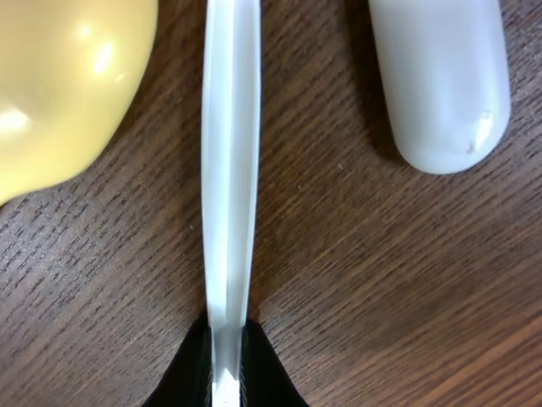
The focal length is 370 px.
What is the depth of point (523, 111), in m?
0.08
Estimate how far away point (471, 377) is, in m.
0.10
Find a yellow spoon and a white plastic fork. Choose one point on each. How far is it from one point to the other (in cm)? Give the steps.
Yellow spoon: pixel (34, 62), depth ≈ 6.4 cm
White plastic fork: pixel (233, 52), depth ≈ 7.0 cm
Offset in the image plane ≈ 3.5 cm
Depth offset = 7.0 − 6.4 = 0.6 cm
Distance = √(offset in the image plane² + depth offset²) = √(3.5² + 0.6²) = 3.6 cm
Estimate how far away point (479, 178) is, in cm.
8.3
